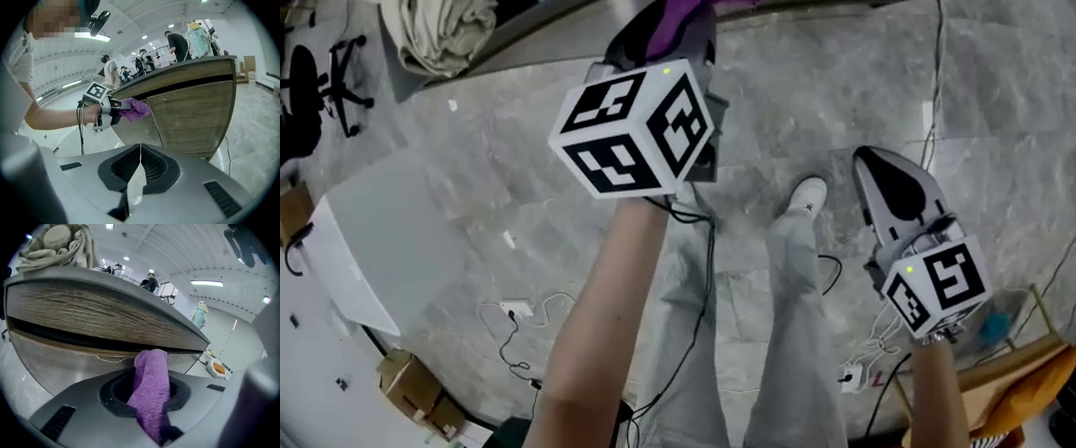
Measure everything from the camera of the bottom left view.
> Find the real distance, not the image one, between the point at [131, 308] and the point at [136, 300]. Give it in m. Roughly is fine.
Around 0.01 m.
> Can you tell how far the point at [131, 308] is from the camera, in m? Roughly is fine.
Its depth is about 0.07 m.
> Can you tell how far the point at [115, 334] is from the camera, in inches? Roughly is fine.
That's 3 in.
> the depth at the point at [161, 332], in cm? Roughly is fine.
The camera is 10 cm from the point at [161, 332].
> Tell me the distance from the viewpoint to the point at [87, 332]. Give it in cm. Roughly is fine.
The depth is 6 cm.
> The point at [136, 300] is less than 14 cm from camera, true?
Yes.
